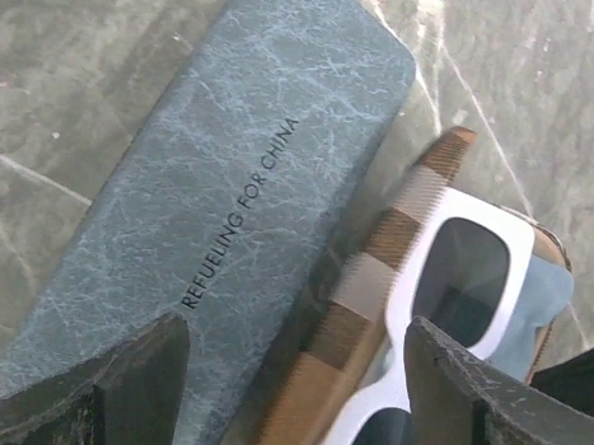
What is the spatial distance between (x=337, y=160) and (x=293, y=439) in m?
0.092

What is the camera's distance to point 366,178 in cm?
22.4

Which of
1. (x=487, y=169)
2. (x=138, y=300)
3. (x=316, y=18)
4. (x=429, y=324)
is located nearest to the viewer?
(x=429, y=324)

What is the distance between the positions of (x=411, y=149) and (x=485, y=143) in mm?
41

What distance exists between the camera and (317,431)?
0.587ft

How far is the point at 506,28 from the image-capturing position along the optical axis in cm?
25.7

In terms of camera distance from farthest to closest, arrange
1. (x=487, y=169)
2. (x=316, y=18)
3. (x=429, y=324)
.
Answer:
1. (x=487, y=169)
2. (x=316, y=18)
3. (x=429, y=324)

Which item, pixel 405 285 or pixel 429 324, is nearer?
pixel 429 324

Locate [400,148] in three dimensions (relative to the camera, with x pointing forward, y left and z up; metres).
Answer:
(0.231, -0.043, 0.031)

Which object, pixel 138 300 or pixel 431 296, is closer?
pixel 138 300

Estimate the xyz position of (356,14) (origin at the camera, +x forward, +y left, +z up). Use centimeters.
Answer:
(18.6, -2.0, 6.9)

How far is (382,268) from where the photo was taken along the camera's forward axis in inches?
7.40

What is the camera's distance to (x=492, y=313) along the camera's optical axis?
19.2 cm

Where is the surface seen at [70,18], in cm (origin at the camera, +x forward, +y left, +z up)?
(18.4, 7.3, 6.6)

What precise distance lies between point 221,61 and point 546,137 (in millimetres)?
174

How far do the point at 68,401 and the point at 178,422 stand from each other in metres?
0.078

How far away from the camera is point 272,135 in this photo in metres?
0.172

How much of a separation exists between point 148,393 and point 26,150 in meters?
0.103

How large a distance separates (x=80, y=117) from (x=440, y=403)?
0.145m

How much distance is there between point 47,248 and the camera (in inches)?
7.01

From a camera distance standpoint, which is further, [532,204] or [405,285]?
[532,204]

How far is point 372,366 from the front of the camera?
18.7cm

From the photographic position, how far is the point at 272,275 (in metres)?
0.170
